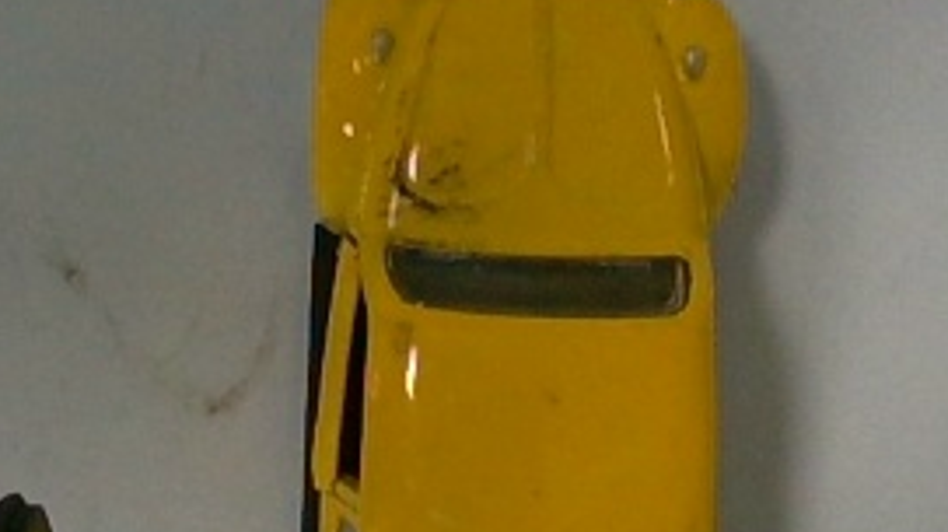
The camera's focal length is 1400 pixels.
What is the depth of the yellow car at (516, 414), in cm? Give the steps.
Actual size ≈ 4.0 cm
Edges: (309, 408), (714, 421)
Apparent size = √((714 − 309)² + (421 − 408)²) = 405 px
Depth = focal length × actual size / apparent size = 1400 × 4.0 / 405 = 13.8 cm
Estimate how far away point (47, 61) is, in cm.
16.4
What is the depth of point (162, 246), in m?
0.163
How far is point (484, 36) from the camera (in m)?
0.142
